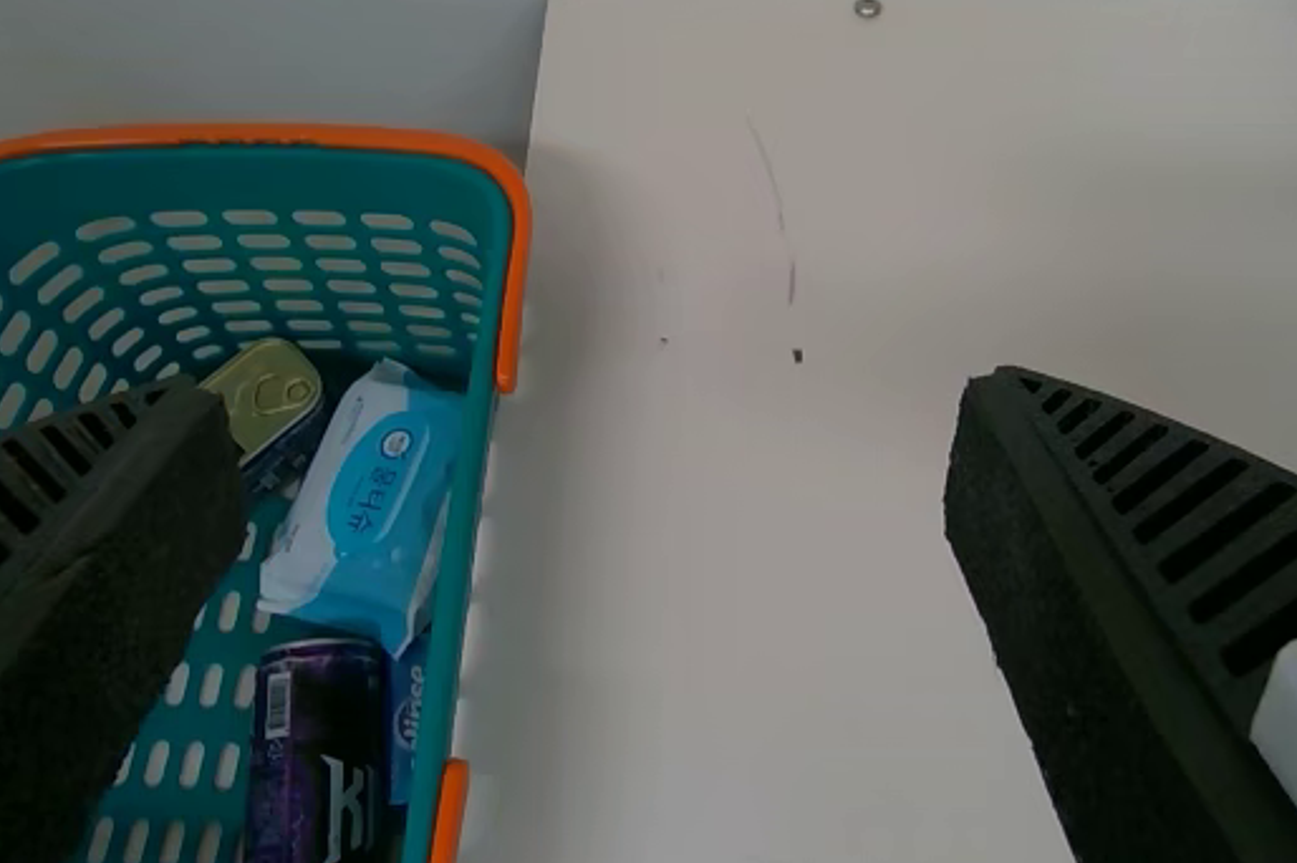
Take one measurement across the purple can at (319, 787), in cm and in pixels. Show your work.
True size ≈ 5.8 cm
Edge pixels: (248, 787), (384, 787)
Apparent size = 384 - 248 = 136 px
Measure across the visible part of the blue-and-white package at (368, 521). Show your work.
True size ≈ 13.5 cm
Edge pixels: (333, 625), (419, 377)
Apparent size = √((419 - 333)² + (625 - 377)²) = 262 px
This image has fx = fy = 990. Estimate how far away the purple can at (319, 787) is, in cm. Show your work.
Depth = focal length × true size / apparent size = 990 × 5.8 / 136 = 42.2 cm
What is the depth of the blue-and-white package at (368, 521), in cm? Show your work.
Depth = focal length × true size / apparent size = 990 × 13.5 / 262 = 51.0 cm
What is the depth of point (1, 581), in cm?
7.8
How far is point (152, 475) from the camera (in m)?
0.093
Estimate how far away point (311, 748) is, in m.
0.431
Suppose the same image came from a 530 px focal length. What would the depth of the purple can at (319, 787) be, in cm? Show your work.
Depth = focal length × true size / apparent size = 530 × 5.8 / 136 = 22.6 cm
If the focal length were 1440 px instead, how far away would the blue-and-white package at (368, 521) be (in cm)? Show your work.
Depth = focal length × true size / apparent size = 1440 × 13.5 / 262 = 74.2 cm
